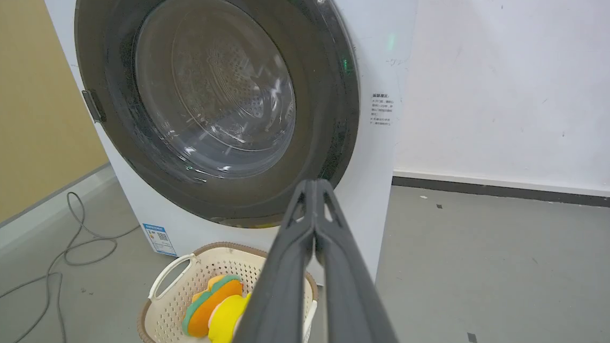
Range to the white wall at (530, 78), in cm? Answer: 73.1 cm
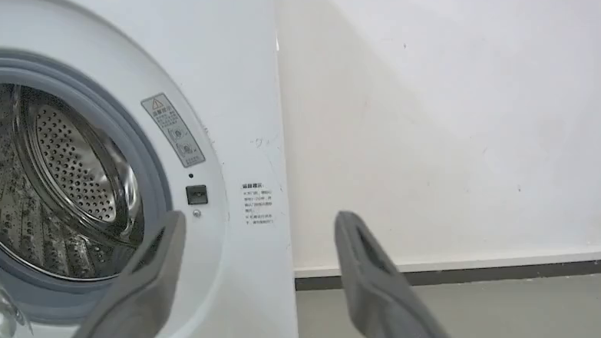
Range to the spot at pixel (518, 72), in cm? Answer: 87.8 cm
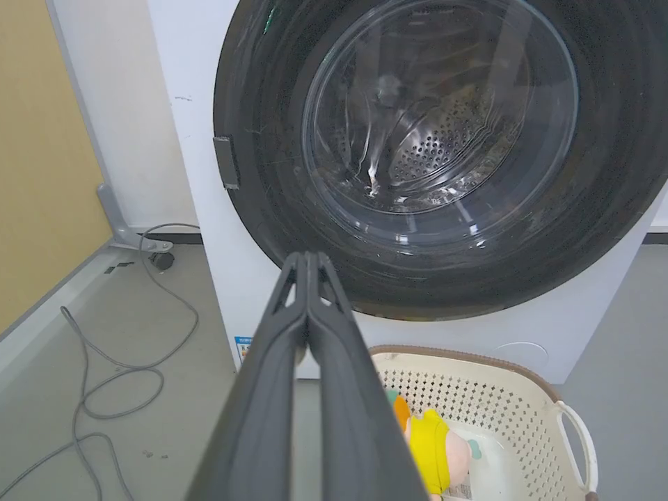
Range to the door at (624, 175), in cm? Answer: 37.4 cm
